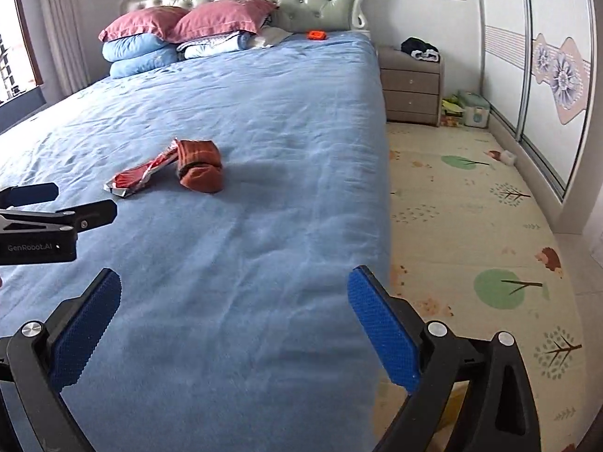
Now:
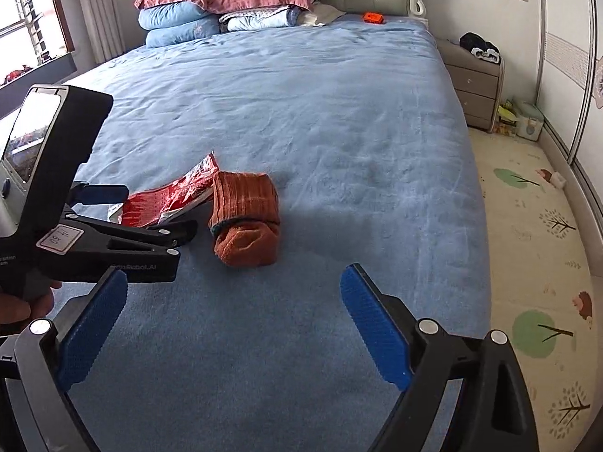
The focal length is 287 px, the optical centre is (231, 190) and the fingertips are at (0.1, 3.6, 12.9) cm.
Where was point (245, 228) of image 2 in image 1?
[199, 166]
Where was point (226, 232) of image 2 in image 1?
[187, 171]
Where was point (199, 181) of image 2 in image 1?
[168, 151]
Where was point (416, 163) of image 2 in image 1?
[325, 132]
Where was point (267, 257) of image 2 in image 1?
[215, 185]
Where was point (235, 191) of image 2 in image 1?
[191, 149]
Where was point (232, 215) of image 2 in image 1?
[190, 161]
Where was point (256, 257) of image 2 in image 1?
[207, 184]
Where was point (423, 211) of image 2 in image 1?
[325, 156]
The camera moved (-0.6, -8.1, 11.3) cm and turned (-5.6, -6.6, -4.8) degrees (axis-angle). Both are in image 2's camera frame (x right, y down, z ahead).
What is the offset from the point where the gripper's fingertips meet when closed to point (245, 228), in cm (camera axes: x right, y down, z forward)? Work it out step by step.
Same point in image 1: (199, 166)
Lens distortion: small
Without the rotation = (199, 166) rotated by (5.6, 6.6, 4.8) degrees = (235, 136)
Parallax in y = 136 - 228 = -92 px
Pixels from centre = 136 - 190 = -54 px
Depth = (focal length × move down - pixels from centre × move ahead) / parallax = (287 × (-8.1) - (-54) × 11.3) / (-92) = (-2324.7 - (-610.2)) / (-92) = -1714.5 / (-92) = 18.6 cm
Right of the camera = (x - centre x) × depth / focal length = (245 - 231) × 18.6 / 287 = 0.9 cm
Down from the camera = (y - centre y) × depth / focal length = (228 - 190) × 18.6 / 287 = 2.5 cm
From the fingertips = (right, down, depth) - fingertips = (0.9, 2.5, 18.6) - (0.1, 3.6, 12.9) = (0.8, -1.1, 5.7) cm
Between the fingers? no
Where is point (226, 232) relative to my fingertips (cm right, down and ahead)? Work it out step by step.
Same point in image 1: (187, 171)
Lens distortion: small
Without the rotation = (187, 171) rotated by (5.6, 6.6, 4.8) degrees = (223, 141)
Parallax in y = 141 - 232 = -91 px
Pixels from centre = 141 - 190 = -49 px
Depth = (focal length × move down - pixels from centre × move ahead) / parallax = (287 × (-8.1) - (-49) × 11.3) / (-91) = (-2324.7 - (-553.7)) / (-91) = -1771 / (-91) = 19.5 cm
Right of the camera = (x - centre x) × depth / focal length = (226 - 231) × 19.5 / 287 = -0.3 cm
Down from the camera = (y - centre y) × depth / focal length = (232 - 190) × 19.5 / 287 = 2.9 cm
From the fingertips = (right, down, depth) - fingertips = (-0.3, 2.9, 19.5) - (0.1, 3.6, 12.9) = (-0.4, -0.7, 6.6) cm
Between the fingers? no
